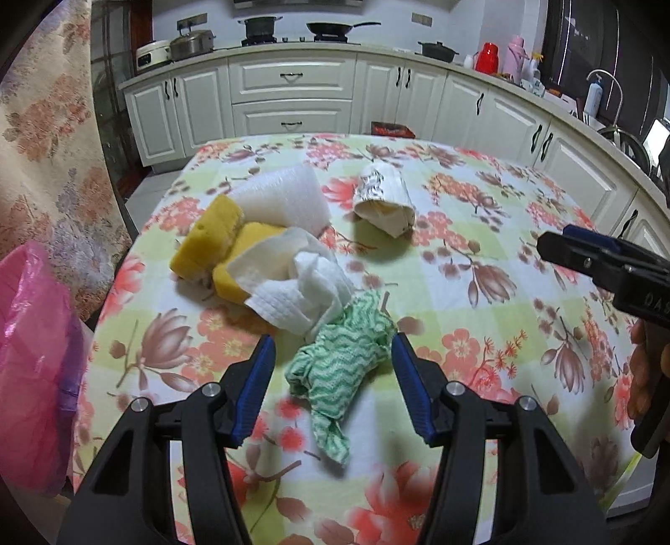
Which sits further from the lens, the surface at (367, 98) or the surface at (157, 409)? the surface at (367, 98)
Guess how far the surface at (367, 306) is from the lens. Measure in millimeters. 158 millimetres
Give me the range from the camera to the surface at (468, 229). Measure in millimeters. 255 millimetres
